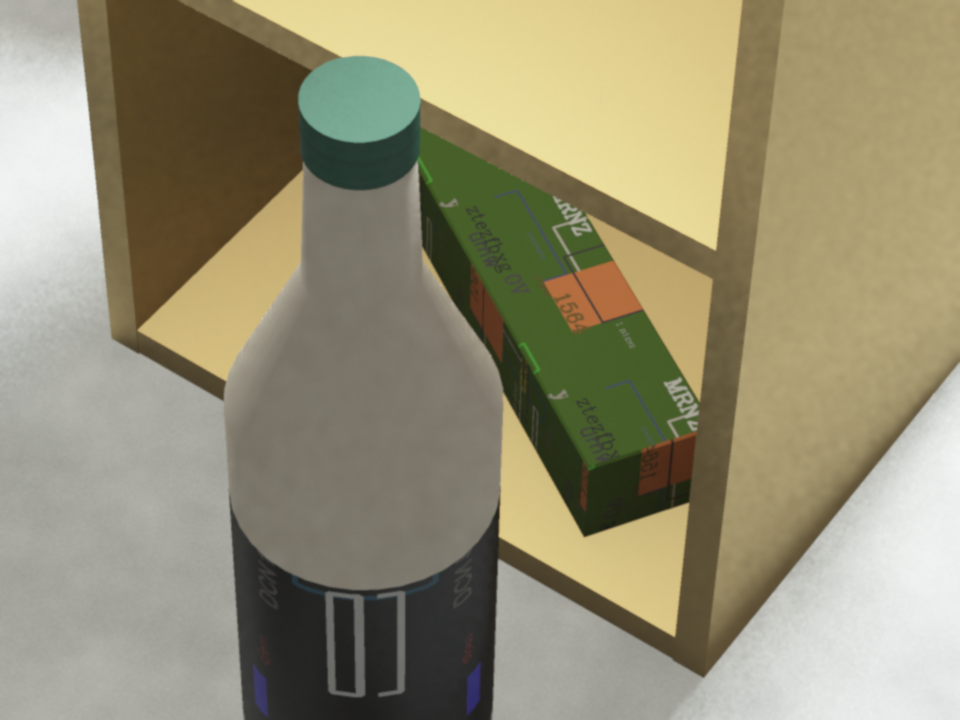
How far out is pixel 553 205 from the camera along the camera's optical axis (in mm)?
1141

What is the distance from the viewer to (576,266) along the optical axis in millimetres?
1123

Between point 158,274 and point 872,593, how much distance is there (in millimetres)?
266

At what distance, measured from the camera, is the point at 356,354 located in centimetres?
86.2

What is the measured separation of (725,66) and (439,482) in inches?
6.74

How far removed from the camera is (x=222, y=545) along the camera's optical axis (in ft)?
3.63

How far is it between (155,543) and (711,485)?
206 mm

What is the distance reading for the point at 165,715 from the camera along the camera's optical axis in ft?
3.48

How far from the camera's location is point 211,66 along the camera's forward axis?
1108 mm

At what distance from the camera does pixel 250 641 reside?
96.0 centimetres

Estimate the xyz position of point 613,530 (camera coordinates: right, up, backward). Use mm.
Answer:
(44, -56, -1098)

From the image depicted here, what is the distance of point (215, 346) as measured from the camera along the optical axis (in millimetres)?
1146

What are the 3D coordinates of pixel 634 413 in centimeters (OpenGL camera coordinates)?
(5.0, -1.7, -108.2)

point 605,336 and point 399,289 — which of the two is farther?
point 605,336

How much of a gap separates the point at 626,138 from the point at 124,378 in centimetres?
26.4

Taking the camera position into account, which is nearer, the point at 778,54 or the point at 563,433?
the point at 778,54

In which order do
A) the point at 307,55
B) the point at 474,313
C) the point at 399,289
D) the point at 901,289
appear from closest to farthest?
the point at 399,289, the point at 307,55, the point at 901,289, the point at 474,313
